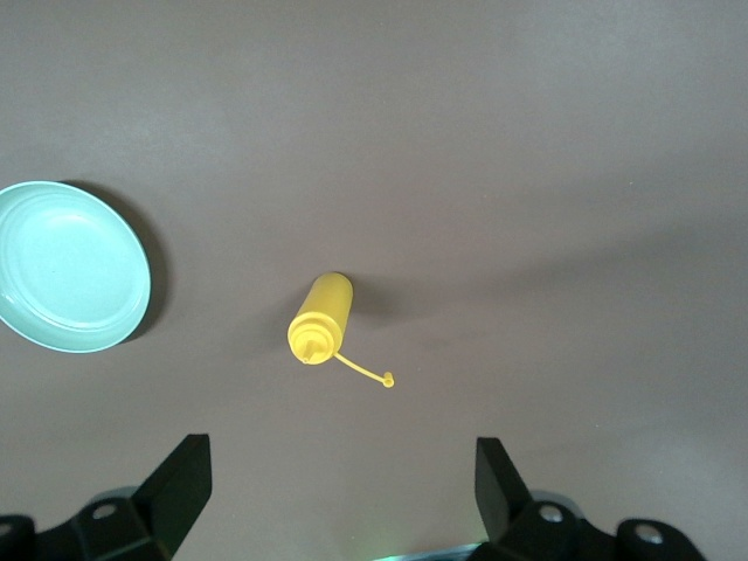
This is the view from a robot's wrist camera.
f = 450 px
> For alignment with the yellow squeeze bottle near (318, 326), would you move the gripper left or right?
Left.
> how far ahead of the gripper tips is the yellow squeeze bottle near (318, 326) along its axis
Around 9.1 in.
